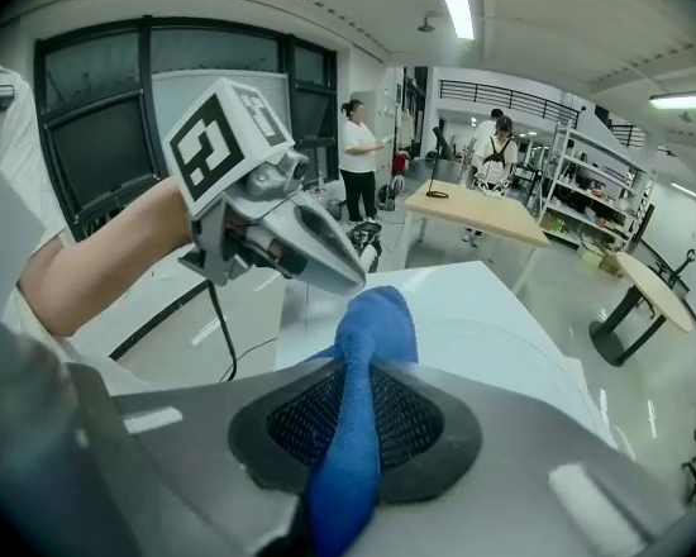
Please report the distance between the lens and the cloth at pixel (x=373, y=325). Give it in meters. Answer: 0.110 m.
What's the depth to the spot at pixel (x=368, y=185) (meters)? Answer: 2.274 m.
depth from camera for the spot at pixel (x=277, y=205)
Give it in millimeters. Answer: 137 mm.
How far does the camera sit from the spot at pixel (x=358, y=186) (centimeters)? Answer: 224.8 cm.
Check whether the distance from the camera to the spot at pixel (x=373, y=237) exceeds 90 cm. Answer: Yep.
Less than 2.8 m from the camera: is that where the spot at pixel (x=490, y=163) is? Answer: Yep.
